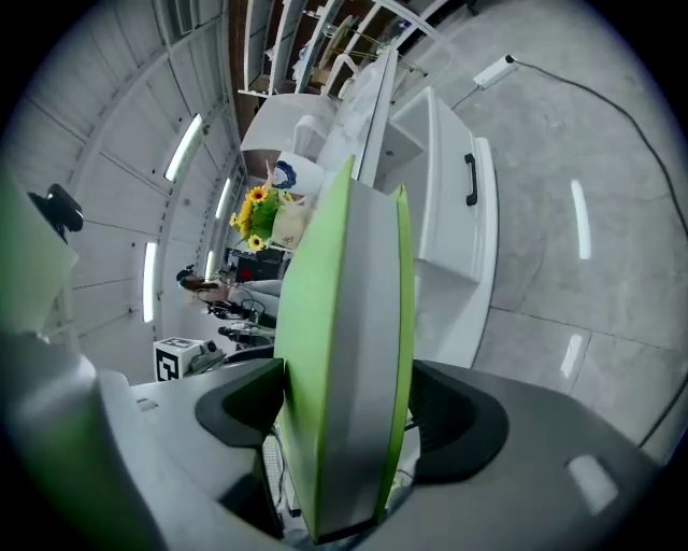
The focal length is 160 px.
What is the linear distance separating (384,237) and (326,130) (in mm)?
626

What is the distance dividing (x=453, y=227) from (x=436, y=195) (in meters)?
0.061

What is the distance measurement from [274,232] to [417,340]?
487 mm

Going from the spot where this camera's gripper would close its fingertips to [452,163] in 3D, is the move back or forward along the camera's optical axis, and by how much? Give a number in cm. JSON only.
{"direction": "forward", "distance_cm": 11.6}

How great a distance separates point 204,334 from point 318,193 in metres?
4.992

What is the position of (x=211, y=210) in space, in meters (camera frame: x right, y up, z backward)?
(-3.904, 2.075, -3.771)

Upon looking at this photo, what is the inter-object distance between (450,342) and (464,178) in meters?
0.361

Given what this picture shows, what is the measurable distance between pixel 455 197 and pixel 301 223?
1.093 ft

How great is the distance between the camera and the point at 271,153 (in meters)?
3.917

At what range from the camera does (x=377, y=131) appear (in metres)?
0.134

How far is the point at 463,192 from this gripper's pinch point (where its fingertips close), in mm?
343

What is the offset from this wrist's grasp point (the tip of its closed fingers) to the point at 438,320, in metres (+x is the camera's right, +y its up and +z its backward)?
(0.251, -0.049, -0.276)

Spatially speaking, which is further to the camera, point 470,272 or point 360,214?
point 470,272

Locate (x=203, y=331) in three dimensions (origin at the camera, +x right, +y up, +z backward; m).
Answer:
(-3.674, -1.335, -3.370)

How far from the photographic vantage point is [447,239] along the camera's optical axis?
0.744 feet

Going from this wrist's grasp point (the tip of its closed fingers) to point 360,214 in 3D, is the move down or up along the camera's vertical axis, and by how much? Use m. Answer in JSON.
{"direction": "up", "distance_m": 0.089}

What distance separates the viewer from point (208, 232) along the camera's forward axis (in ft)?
12.587

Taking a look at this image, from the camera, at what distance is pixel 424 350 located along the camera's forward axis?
0.401 meters

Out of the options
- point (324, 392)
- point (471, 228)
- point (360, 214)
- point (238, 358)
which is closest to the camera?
point (324, 392)

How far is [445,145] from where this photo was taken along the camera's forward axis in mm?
215

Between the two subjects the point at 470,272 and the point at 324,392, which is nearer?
the point at 324,392

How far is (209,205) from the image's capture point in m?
3.659

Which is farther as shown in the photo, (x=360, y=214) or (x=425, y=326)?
(x=425, y=326)

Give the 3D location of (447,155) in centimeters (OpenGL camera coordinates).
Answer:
(18.4, 22.3, -21.7)

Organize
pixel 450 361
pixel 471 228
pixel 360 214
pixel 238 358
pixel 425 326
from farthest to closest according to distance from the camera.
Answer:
1. pixel 425 326
2. pixel 450 361
3. pixel 471 228
4. pixel 238 358
5. pixel 360 214

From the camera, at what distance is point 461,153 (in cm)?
23.8

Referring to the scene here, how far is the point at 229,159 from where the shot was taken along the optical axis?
12.149 ft
